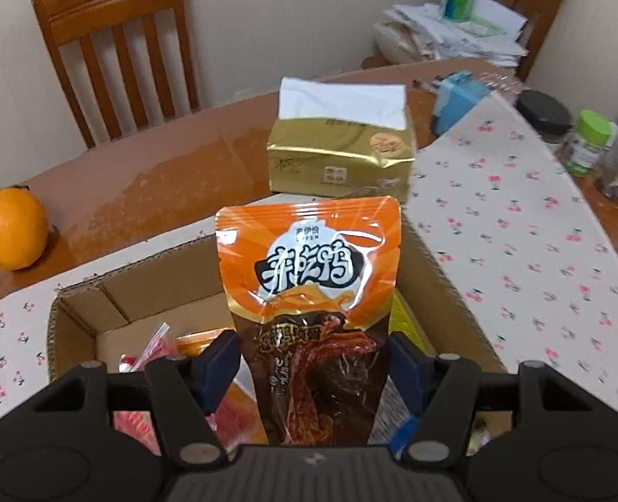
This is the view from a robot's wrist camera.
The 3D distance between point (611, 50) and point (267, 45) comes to 103.6 centimetres.
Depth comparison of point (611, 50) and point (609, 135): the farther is point (611, 50).
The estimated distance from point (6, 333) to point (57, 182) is 19.9 centimetres.
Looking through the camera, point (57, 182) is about 39.4 centimetres away.
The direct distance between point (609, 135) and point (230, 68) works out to 102.6 centimetres.
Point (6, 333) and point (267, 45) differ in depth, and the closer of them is point (6, 333).
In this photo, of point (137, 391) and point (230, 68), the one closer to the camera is point (137, 391).
